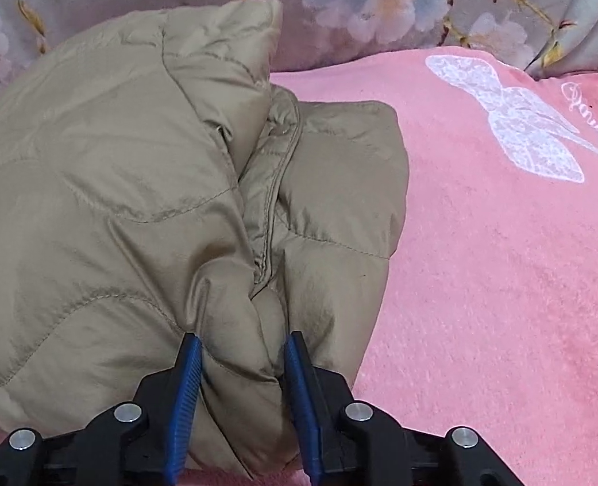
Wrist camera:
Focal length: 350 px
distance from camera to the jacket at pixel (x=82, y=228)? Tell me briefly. The camera sees the jacket at pixel (x=82, y=228) at a depth of 9.3 centimeters.
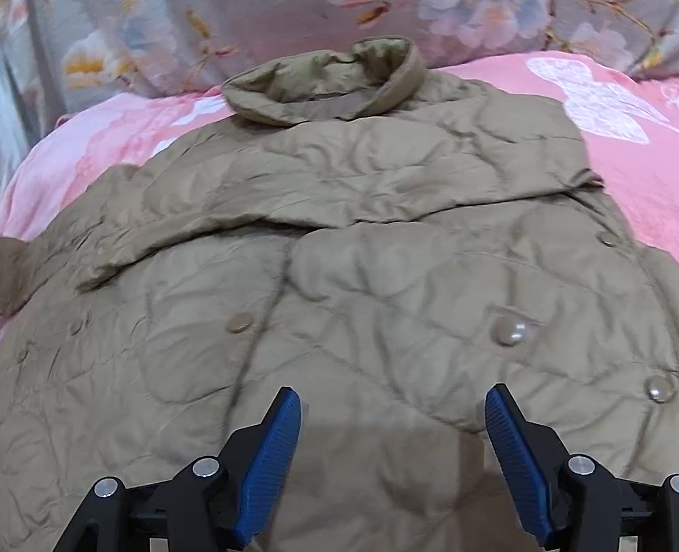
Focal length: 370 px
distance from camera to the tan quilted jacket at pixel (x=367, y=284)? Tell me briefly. The camera sees the tan quilted jacket at pixel (x=367, y=284) at a depth of 18.7 centimeters.
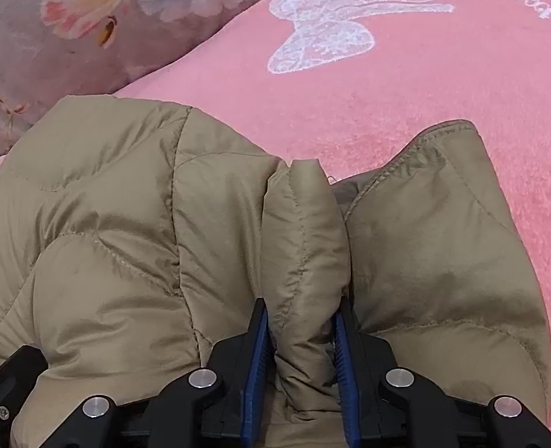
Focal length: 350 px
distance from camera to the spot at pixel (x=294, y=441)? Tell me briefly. The camera sees the spot at pixel (x=294, y=441) at a depth of 8.2 centimeters.
